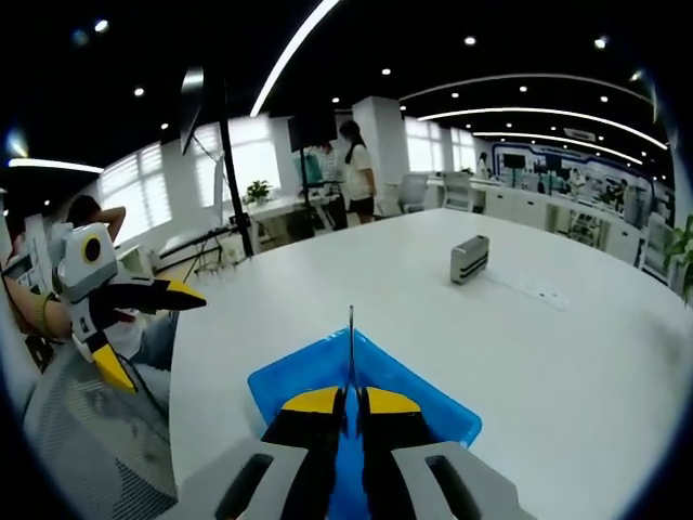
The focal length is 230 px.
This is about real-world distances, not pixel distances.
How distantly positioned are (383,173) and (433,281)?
3.497 metres

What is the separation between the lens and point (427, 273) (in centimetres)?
44.3

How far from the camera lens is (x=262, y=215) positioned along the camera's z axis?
1.920m

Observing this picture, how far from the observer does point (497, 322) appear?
0.279m

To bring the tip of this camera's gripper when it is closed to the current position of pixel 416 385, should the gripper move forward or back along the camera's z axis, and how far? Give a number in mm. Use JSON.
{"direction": "forward", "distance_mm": 38}

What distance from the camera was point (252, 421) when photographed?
187 millimetres

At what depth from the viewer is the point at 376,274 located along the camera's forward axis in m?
0.465

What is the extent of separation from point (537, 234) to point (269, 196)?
3.481m

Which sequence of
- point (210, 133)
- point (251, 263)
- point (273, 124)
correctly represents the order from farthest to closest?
1. point (273, 124)
2. point (210, 133)
3. point (251, 263)

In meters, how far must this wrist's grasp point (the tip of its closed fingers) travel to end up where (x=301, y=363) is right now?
0.103

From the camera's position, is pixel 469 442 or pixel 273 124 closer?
pixel 469 442

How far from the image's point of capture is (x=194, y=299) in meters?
0.194

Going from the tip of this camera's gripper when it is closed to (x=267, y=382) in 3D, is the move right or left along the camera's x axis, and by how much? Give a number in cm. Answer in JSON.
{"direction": "left", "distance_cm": 8.0}

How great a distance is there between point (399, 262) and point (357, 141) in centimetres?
193.8

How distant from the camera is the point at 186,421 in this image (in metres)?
0.174

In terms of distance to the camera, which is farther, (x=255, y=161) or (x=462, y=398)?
(x=255, y=161)

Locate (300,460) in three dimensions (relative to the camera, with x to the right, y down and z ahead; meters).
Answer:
(-0.013, 0.049, 0.046)

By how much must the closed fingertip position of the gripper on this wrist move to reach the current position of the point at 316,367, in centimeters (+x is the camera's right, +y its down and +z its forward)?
(-3.7, 3.2, 9.8)

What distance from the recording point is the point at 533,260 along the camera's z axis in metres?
0.438

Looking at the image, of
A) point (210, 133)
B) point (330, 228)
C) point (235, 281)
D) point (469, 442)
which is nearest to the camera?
point (469, 442)

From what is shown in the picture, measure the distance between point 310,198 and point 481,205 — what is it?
199.9 centimetres

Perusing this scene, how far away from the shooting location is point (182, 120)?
60.5 cm

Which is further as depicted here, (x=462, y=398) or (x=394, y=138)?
(x=394, y=138)

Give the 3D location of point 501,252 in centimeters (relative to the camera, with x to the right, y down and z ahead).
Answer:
(39.7, -6.2, 49.7)

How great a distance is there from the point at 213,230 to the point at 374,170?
3420 millimetres

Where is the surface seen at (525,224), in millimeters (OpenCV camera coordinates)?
(1810, -535, 1788)

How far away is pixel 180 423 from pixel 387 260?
0.498 metres
